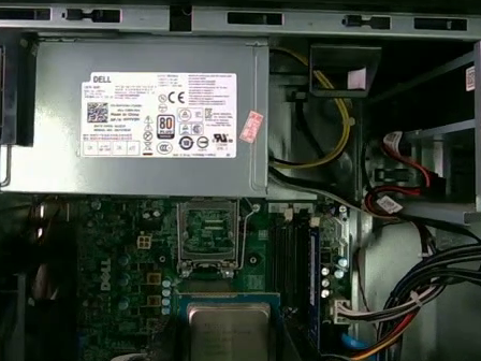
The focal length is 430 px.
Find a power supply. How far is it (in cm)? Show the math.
Location: (152, 117)
Opposite edges: (34, 114), (263, 117)
Apparent size = sqrt((263 - 34)**2 + (117 - 114)**2) = 229 px
Actual size ~ 11.4 cm
Depth = focal length * actual size / apparent size = 430 * 11.4 / 229 = 21.4 cm
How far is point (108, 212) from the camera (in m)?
0.35
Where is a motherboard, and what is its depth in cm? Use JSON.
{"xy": [119, 278], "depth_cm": 34.4}
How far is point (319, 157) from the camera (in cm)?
36.3
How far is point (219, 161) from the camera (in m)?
0.21
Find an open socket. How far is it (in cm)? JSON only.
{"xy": [208, 234], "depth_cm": 35.1}
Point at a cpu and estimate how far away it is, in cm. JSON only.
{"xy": [229, 343], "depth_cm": 15.0}
